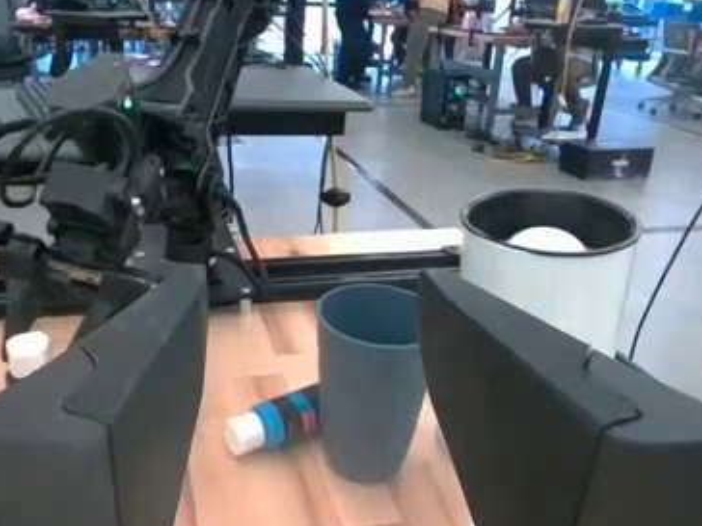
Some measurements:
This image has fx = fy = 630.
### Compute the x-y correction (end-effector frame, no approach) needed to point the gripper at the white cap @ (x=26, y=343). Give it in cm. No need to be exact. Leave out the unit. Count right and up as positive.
-17, -17

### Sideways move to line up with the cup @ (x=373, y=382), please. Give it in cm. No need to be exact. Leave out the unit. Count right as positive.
6

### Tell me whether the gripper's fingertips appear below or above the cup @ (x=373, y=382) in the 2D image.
above

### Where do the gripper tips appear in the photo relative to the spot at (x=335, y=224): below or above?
below

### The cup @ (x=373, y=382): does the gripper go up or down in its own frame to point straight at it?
down

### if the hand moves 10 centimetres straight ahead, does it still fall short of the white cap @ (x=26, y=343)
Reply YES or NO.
YES

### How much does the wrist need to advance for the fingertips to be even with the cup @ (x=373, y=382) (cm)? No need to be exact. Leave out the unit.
24

